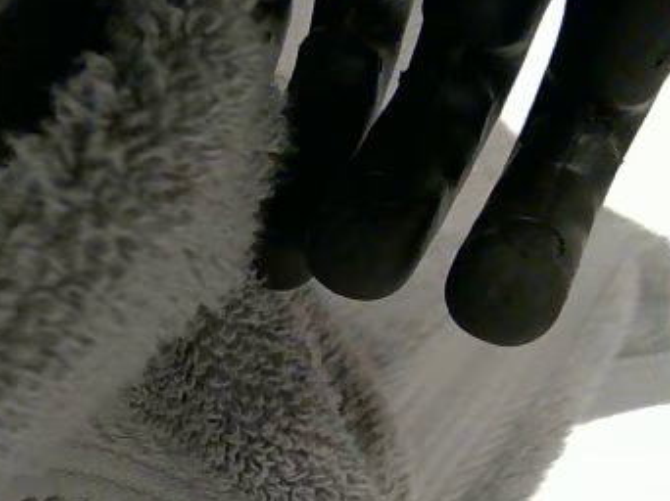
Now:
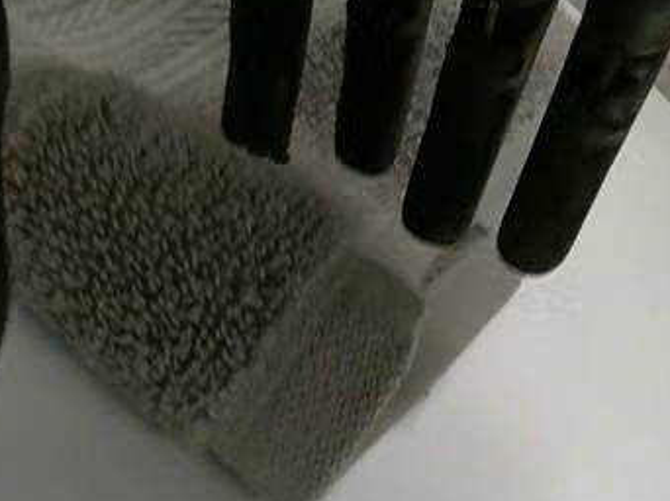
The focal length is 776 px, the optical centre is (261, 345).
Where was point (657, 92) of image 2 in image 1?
out of view
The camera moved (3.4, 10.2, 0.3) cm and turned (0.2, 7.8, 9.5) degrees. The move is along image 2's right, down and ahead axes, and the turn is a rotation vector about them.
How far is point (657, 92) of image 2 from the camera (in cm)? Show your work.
Same point in image 1: out of view, so can't triangulate
Depth by eye: about 61.2 cm
